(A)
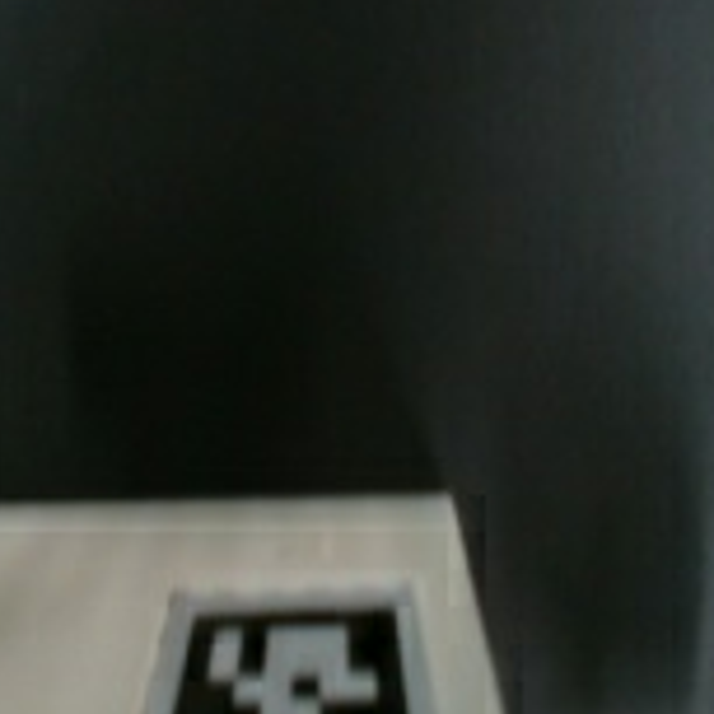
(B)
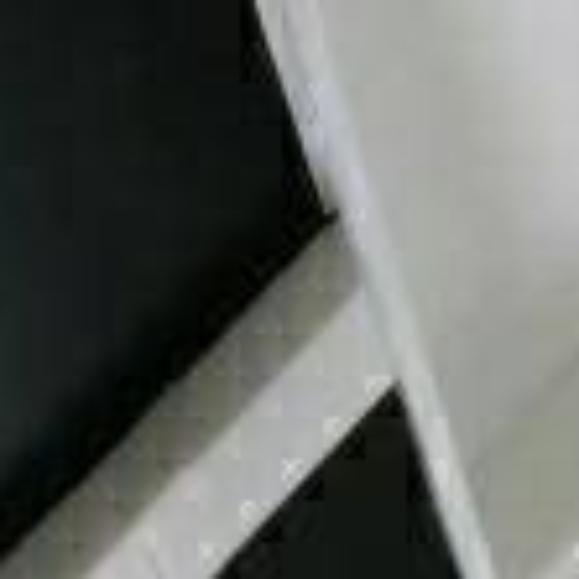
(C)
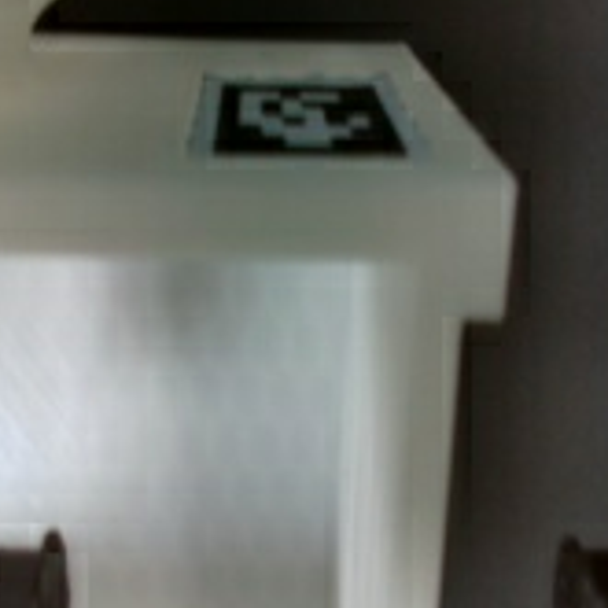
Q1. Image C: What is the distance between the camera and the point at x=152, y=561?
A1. 4.3 inches

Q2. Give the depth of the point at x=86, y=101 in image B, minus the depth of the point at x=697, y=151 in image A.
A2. 5.5 inches

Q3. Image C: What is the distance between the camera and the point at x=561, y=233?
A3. 4.1 inches

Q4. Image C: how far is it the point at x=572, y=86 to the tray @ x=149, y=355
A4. 3.0 inches

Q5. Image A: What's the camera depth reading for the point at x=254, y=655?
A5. 2.6 inches

